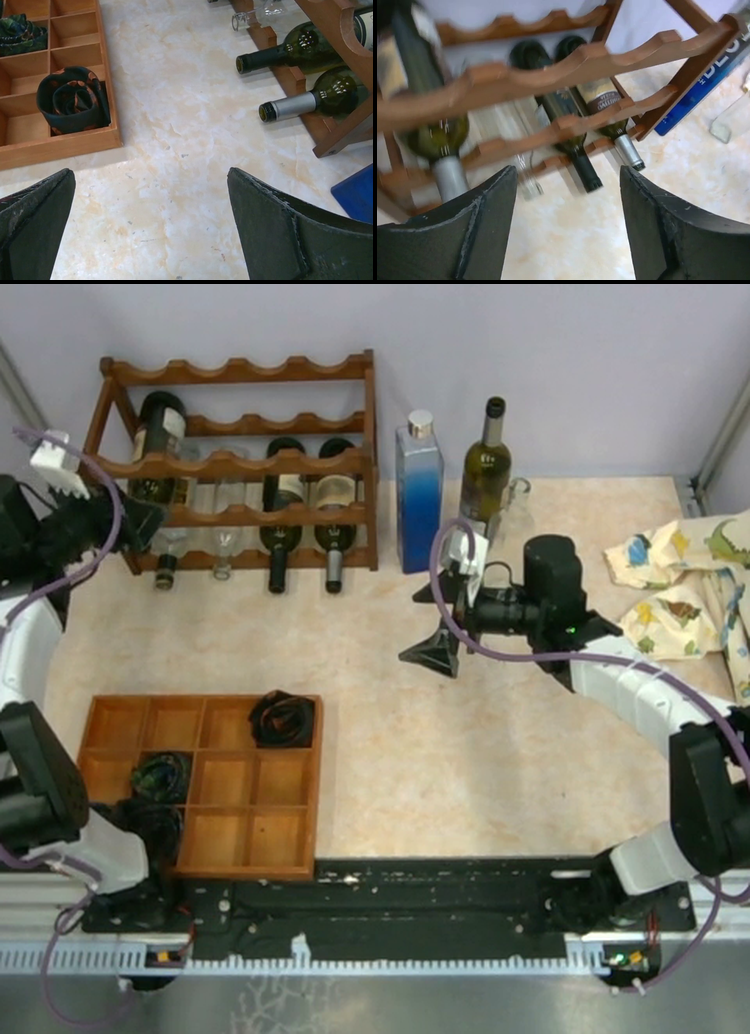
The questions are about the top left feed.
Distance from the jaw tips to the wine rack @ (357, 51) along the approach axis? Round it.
16 cm
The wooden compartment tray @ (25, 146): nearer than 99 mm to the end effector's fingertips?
Nope
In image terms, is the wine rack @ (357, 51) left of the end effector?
Nope
